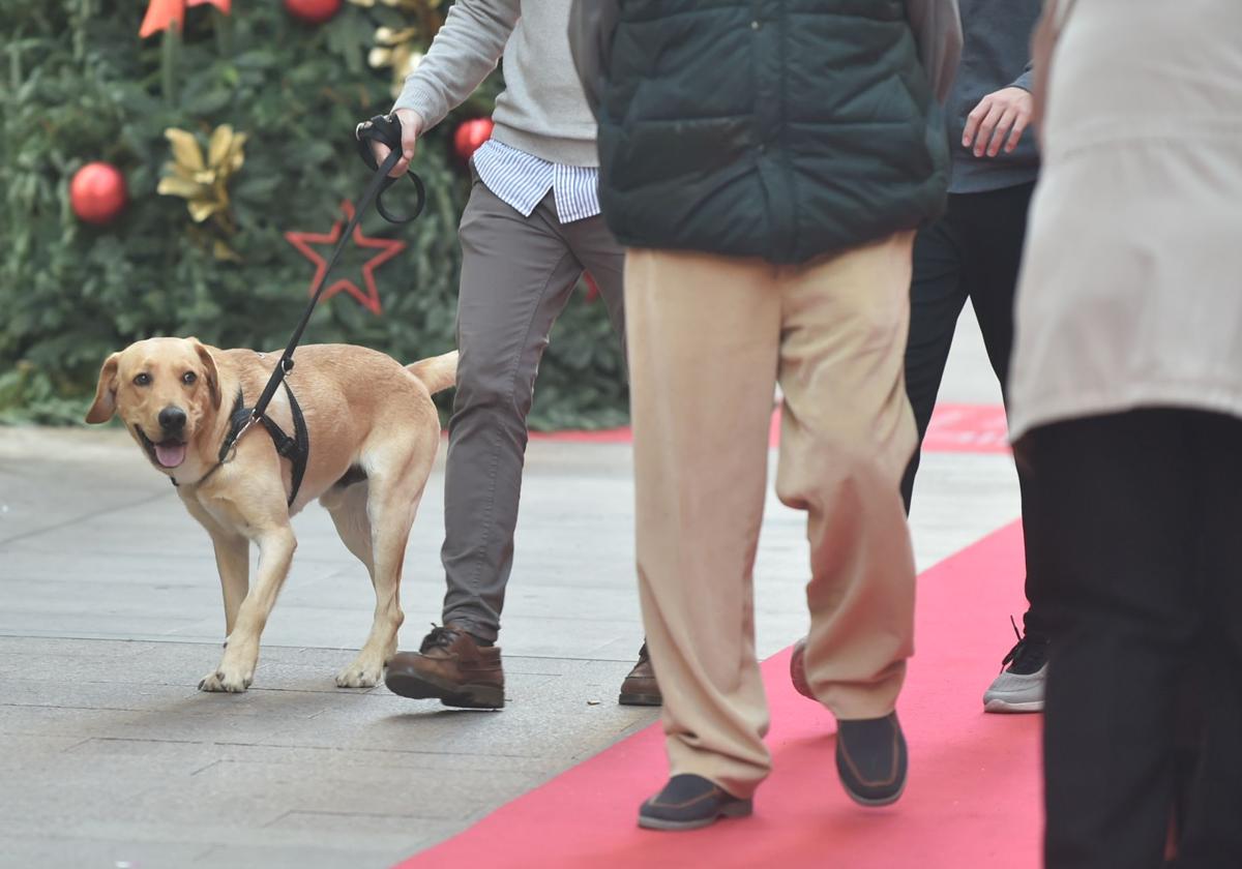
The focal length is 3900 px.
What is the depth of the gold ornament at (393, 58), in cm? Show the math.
Edge pixels: (394, 27), (394, 95)
Real size ≈ 33.3 cm
Size in pixels = 95 − 27 = 68 px
Depth = focal length × real size ÷ size in pixels = 3900 × 33.3 ÷ 68 = 1909.9 cm
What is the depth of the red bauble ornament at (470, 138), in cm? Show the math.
Edge pixels: (490, 119), (456, 153)
Real size ≈ 23.2 cm
Size in pixels = √((490 − 456)² + (153 − 119)²) = 48 px
Depth = focal length × real size ÷ size in pixels = 3900 × 23.2 ÷ 48 = 1885.0 cm
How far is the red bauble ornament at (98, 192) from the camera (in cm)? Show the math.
Edge pixels: (98, 161), (98, 224)
Real size ≈ 30.9 cm
Size in pixels = 224 − 161 = 63 px
Depth = focal length × real size ÷ size in pixels = 3900 × 30.9 ÷ 63 = 1912.9 cm
